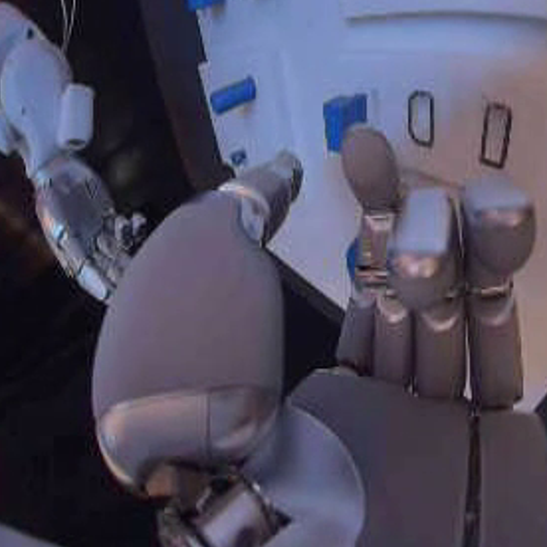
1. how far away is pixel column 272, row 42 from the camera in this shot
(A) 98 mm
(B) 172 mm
B
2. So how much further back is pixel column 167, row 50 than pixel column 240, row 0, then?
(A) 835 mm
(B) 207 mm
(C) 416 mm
B
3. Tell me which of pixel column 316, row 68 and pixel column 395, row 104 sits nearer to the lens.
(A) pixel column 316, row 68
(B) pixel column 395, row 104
B
